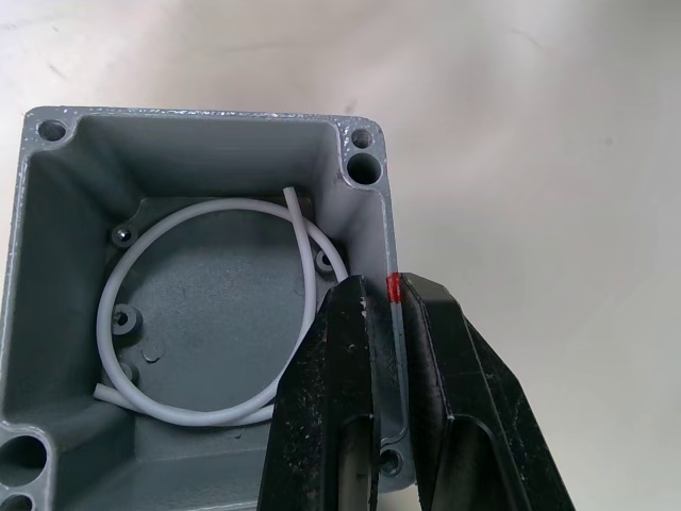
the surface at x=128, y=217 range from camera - 11.0 cm.
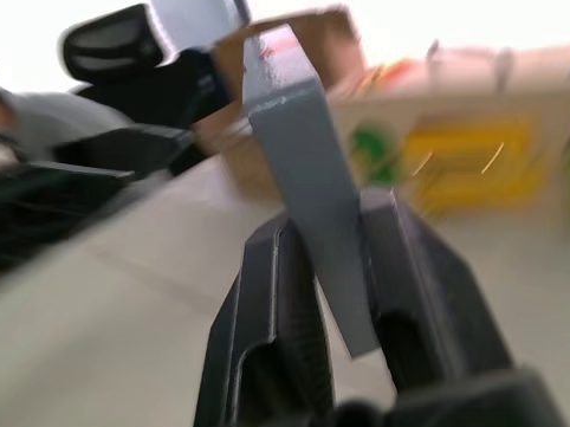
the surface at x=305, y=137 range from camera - 8.7 cm.
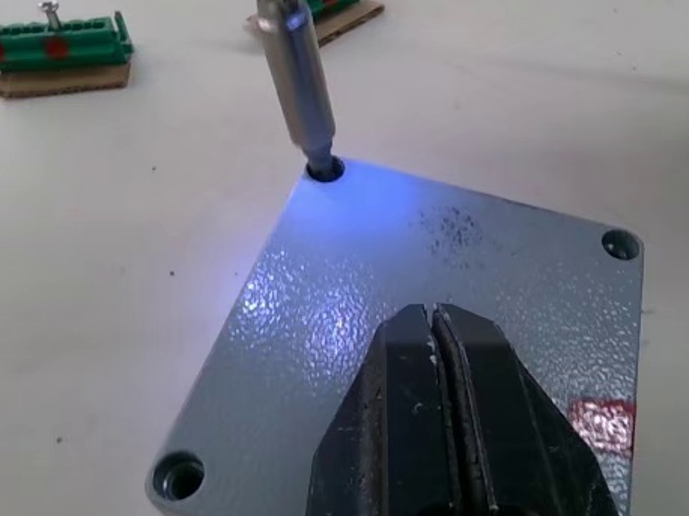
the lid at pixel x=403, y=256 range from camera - 11.7 cm.
